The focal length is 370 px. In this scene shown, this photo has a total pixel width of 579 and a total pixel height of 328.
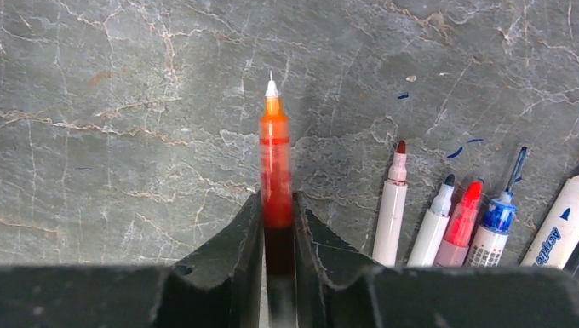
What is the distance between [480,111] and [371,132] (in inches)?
1.69

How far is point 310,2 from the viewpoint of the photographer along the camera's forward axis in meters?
0.14

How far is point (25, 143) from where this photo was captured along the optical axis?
0.15 m

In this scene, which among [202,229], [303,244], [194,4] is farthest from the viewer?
[202,229]

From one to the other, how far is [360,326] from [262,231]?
0.261 ft

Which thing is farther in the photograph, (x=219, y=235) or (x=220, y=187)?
(x=220, y=187)

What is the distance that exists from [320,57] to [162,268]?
119mm

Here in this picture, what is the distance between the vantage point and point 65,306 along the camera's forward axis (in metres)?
0.03

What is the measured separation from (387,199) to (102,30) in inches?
5.10

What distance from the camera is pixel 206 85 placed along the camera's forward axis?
0.469ft

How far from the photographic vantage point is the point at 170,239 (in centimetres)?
15.8

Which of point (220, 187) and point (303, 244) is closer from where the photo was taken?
point (303, 244)

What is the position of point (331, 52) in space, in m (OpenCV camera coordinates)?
(0.016, -0.043, 0.140)

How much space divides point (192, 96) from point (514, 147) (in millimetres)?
130

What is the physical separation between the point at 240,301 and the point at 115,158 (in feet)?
0.36

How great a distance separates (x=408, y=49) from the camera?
0.457 ft

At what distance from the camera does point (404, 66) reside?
5.54 inches

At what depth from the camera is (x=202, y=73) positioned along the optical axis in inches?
5.59

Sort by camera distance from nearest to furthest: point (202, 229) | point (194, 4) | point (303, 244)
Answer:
point (303, 244) → point (194, 4) → point (202, 229)

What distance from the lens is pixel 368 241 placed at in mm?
157

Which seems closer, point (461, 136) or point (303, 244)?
point (303, 244)

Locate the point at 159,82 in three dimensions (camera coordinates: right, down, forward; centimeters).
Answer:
(-5.1, -3.2, 14.3)

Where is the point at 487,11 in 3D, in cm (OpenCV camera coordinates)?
(7.3, -5.7, 13.6)
